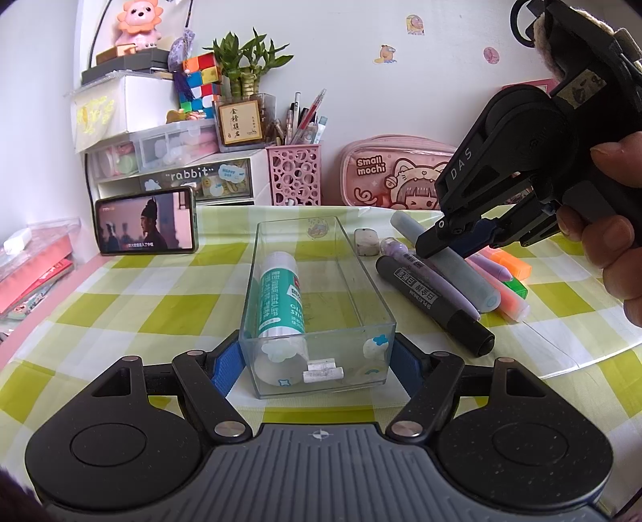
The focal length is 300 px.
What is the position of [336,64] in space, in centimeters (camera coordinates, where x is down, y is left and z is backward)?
(-31.1, -2.5, -37.5)

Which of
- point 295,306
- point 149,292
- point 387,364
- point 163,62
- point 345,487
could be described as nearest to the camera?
point 345,487

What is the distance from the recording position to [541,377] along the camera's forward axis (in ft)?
0.451

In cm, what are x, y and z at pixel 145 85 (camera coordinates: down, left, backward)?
(-21.9, 20.5, -25.9)

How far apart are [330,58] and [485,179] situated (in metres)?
0.374

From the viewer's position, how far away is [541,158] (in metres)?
0.103

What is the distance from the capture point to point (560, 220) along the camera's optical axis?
0.109 meters

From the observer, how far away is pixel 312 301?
22.1 centimetres

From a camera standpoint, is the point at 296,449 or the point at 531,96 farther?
the point at 531,96

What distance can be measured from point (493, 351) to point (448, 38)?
1.533 ft

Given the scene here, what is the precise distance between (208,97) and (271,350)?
15.12 inches

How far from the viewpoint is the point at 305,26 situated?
34.3 cm

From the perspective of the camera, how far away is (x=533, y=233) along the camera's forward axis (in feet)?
0.545

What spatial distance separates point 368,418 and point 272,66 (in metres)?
0.440

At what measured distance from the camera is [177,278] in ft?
0.886

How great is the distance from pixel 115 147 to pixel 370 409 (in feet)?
1.224

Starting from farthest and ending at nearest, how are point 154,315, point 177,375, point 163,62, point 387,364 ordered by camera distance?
point 163,62, point 154,315, point 387,364, point 177,375

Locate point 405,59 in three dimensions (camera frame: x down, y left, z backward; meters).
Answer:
(-0.326, -0.132, -0.365)

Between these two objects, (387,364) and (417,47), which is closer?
(387,364)

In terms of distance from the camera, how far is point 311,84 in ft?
1.280

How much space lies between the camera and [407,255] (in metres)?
0.249

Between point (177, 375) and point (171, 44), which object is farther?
point (171, 44)

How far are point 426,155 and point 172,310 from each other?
34.4 centimetres
